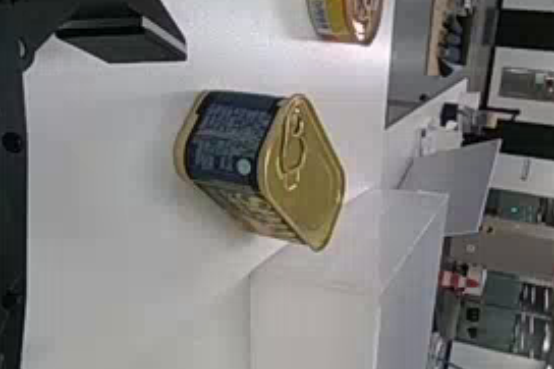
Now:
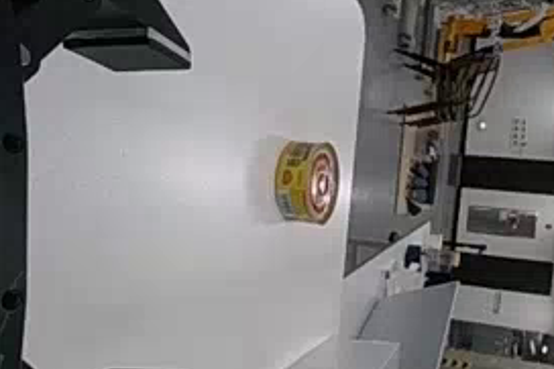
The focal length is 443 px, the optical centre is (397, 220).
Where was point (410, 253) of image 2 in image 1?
[446, 111]
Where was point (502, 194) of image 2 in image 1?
[540, 54]
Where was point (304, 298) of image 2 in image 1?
[346, 140]
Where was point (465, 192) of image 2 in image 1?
[500, 52]
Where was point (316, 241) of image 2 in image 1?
[357, 73]
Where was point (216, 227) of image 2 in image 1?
[241, 32]
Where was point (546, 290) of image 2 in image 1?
out of view
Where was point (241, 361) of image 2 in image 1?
hidden
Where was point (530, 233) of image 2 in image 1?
out of view
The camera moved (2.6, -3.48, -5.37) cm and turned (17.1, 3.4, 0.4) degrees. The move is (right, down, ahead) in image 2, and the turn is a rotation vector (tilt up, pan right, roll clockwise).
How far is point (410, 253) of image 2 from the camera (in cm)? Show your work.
Match in image 1: (446, 111)
Lens distortion: small
Without the rotation = (446, 111) rotated by (-17.1, -3.4, -0.4) degrees = (418, 245)
Shift in x = 418 - 410 = 8 px, too small to triangulate
Depth by eye ≈ 155.5 cm
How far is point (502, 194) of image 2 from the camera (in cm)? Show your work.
Match in image 1: (540, 54)
Lens distortion: small
Without the rotation = (540, 54) rotated by (-17.1, -3.4, -0.4) degrees = (503, 194)
Shift in x = 503 - 502 = 1 px, too small to triangulate
Depth by eye ≈ 1095.8 cm
